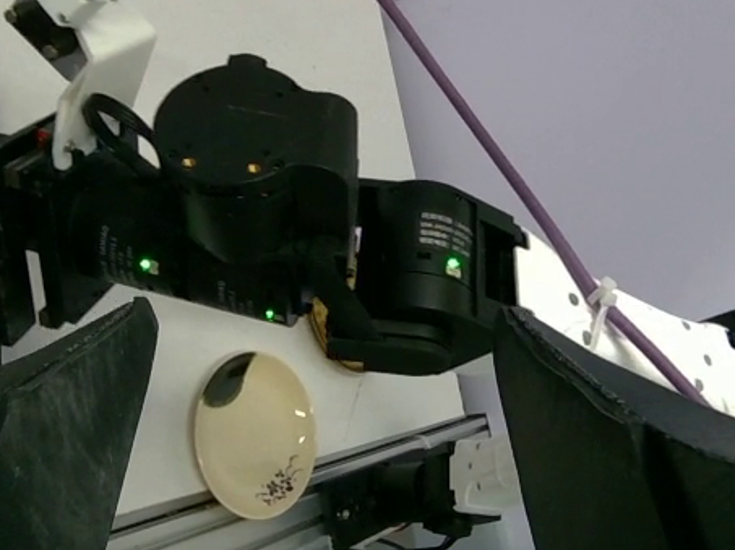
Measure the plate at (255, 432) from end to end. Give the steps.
Actual span: about 15.0 cm
Edge pixels: (254, 352), (254, 518)
Span in pixels = 518 - 352 = 166 px
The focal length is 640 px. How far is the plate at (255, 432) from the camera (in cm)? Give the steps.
Depth = focal length * actual span / span in pixels = 640 * 15.0 / 166 = 57.8 cm
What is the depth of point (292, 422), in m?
0.644
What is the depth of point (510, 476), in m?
0.548
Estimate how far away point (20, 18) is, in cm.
24.8
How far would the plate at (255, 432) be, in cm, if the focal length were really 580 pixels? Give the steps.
Depth = focal length * actual span / span in pixels = 580 * 15.0 / 166 = 52.4 cm
